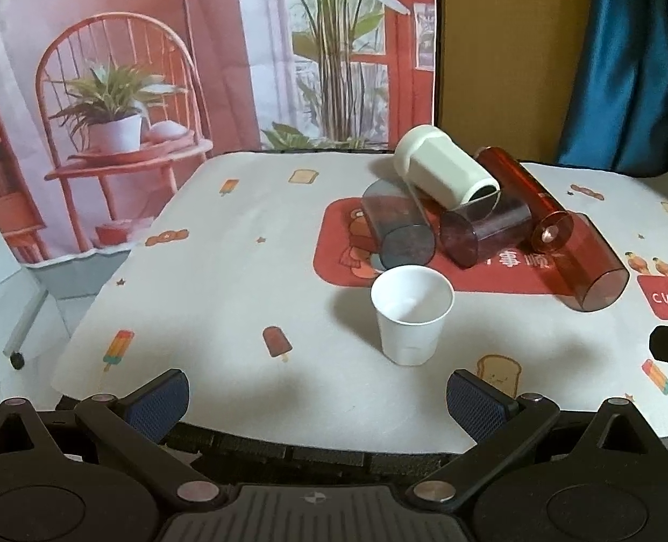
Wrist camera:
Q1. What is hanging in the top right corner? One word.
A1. Curtain

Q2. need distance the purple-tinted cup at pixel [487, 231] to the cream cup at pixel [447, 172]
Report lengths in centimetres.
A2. approximately 10.9 centimeters

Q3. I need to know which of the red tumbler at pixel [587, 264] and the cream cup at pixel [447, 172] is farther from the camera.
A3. the cream cup

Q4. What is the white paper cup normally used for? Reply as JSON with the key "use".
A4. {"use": "holding drinks"}

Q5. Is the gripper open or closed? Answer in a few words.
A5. It is open.

